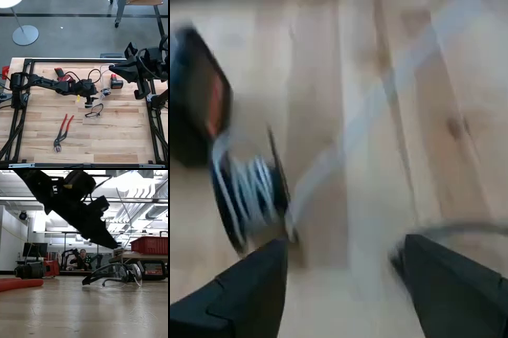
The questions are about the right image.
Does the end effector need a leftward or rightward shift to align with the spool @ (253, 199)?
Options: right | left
left
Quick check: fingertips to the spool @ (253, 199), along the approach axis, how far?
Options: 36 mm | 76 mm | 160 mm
76 mm
